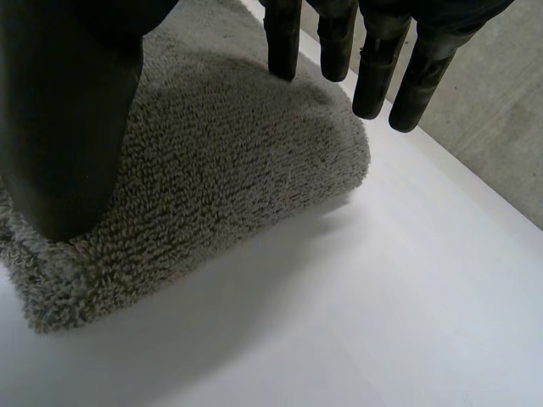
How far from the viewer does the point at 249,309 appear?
0.475 feet

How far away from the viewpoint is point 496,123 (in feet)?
1.803

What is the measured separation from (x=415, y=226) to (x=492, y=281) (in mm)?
81

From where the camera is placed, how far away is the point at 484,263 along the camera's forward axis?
301 mm

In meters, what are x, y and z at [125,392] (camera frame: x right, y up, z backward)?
(-0.045, -0.060, -0.104)

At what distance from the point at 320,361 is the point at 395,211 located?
0.580ft

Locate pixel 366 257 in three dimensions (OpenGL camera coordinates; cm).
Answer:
(6.3, -3.6, -21.4)

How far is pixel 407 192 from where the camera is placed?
332mm

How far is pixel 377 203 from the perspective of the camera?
0.277 m

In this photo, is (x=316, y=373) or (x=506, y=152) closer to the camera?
(x=316, y=373)

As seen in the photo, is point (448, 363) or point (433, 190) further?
point (433, 190)

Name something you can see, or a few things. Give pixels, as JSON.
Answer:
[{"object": "towel", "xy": [230, 162]}]

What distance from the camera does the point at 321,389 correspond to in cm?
13.5

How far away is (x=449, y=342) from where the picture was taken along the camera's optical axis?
19.2 centimetres

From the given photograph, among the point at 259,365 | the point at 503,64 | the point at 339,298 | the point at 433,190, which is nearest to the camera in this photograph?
the point at 259,365

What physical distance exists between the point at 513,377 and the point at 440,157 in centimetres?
39.2

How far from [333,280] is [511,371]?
12.8 centimetres

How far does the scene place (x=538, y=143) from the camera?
1.695 ft
